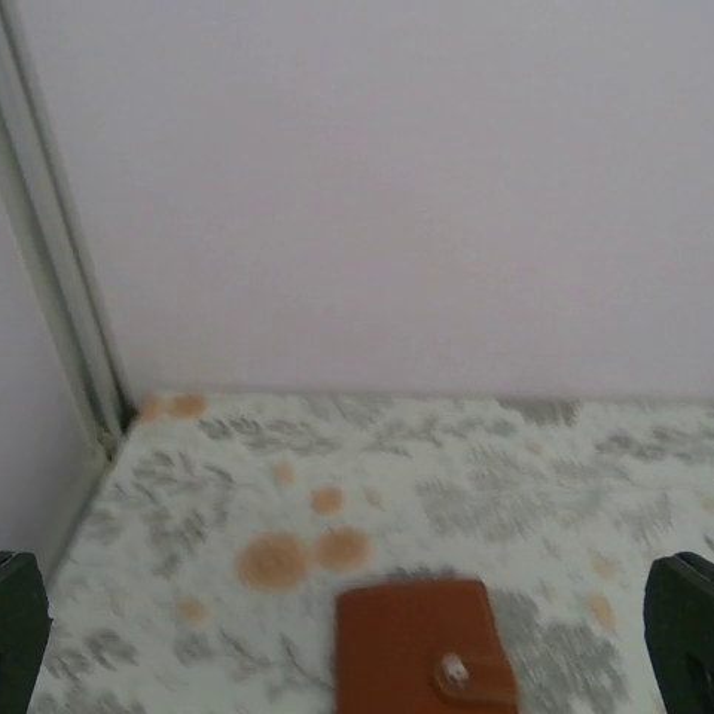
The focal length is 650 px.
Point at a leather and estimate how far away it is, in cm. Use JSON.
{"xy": [417, 621], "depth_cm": 31.7}
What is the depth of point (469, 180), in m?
0.385
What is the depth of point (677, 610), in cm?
8.6
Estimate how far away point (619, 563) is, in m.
0.358
